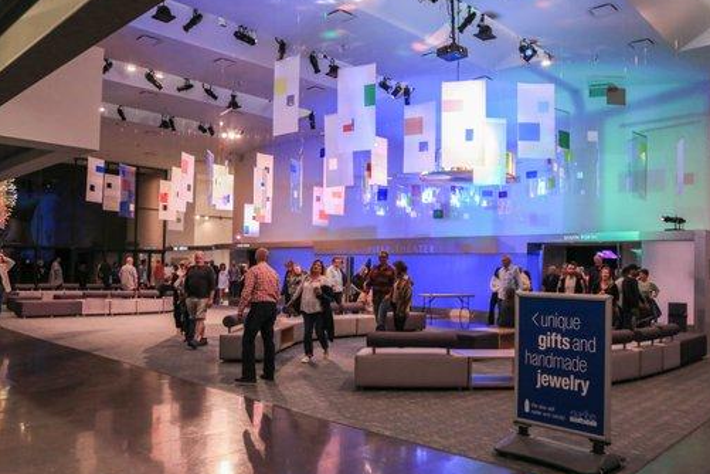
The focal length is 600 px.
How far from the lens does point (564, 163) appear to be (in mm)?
16358

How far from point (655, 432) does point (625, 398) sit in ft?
4.66

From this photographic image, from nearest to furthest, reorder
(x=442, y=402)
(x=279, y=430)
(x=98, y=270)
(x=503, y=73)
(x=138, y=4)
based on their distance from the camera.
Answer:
1. (x=138, y=4)
2. (x=279, y=430)
3. (x=442, y=402)
4. (x=503, y=73)
5. (x=98, y=270)

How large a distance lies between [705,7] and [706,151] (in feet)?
15.8

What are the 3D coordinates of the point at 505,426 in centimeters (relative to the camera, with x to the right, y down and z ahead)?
(132, 166, 519)

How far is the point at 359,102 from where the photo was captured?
9.81 m

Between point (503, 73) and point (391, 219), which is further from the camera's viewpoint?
point (391, 219)

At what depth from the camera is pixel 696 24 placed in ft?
37.3

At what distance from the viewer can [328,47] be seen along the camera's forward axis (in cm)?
1296

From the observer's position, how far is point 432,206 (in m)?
19.0

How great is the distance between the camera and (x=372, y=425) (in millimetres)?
5192

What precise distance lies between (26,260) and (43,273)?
100 centimetres

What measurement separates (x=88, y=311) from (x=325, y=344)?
9.68m

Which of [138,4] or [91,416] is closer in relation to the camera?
[138,4]

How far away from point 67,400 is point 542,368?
180 inches

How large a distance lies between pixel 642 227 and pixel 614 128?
108 inches

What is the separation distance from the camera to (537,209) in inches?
663

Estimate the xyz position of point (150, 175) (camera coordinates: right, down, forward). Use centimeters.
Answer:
(-994, -300, 2912)

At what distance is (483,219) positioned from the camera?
17888 millimetres

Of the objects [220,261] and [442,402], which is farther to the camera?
[220,261]

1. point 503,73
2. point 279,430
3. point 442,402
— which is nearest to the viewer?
point 279,430

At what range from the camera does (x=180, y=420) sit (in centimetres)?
525

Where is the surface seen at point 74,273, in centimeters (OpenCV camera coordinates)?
(-1263, 163, 2681)
